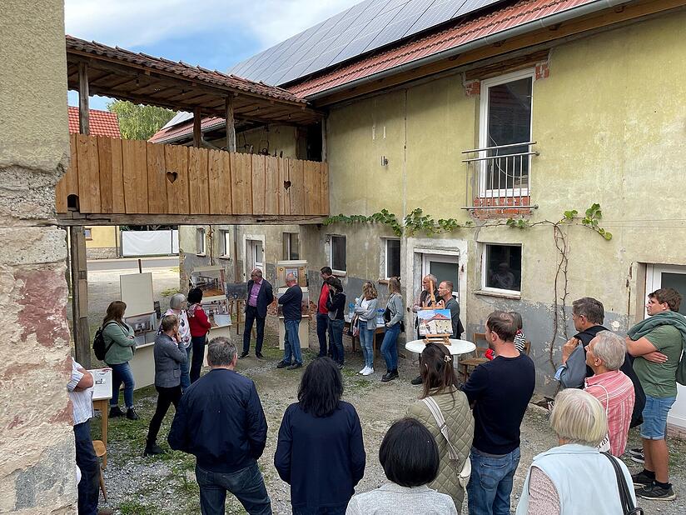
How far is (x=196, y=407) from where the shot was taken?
3.32m

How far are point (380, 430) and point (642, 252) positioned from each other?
4094mm

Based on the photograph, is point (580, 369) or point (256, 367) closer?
point (580, 369)

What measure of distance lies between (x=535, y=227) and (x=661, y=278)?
69.9 inches

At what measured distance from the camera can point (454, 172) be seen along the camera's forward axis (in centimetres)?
845

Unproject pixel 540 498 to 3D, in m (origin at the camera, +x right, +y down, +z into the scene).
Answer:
(0.87, 1.07, 2.11)

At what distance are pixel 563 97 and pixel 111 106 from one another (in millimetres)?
40399

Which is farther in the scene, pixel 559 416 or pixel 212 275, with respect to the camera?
pixel 212 275

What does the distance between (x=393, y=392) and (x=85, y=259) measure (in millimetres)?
5629

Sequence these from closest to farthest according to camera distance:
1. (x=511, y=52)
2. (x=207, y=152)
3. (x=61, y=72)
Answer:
(x=61, y=72) < (x=511, y=52) < (x=207, y=152)

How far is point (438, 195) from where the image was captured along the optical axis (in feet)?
28.7

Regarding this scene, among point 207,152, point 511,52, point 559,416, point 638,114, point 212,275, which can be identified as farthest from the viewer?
point 212,275

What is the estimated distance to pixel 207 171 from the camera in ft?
29.4

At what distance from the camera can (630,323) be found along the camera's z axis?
626 cm

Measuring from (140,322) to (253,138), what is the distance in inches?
310

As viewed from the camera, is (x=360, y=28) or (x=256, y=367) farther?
(x=360, y=28)

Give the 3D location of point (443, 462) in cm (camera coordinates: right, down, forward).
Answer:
(62, 127, 296)

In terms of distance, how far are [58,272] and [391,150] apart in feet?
27.8

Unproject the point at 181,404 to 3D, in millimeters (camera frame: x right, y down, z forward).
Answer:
(-1146, 1040, 3379)

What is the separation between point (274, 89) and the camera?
10.6 metres

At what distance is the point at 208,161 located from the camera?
8.96 metres

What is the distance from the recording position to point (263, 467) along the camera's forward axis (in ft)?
17.5

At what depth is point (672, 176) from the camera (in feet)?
19.2
